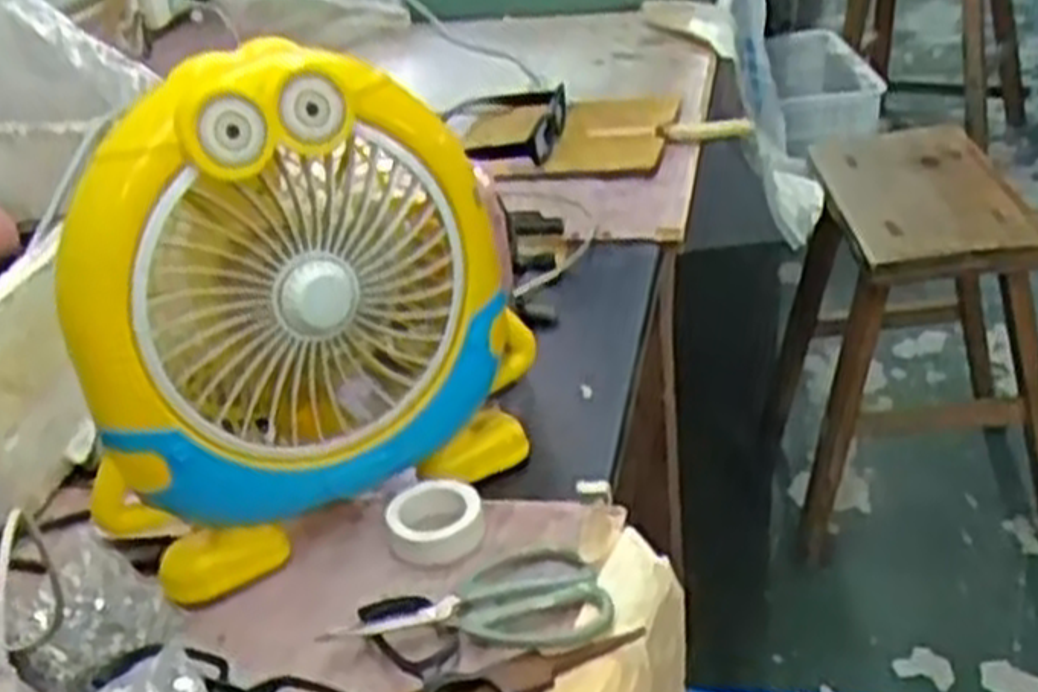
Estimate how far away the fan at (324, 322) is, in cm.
68.6
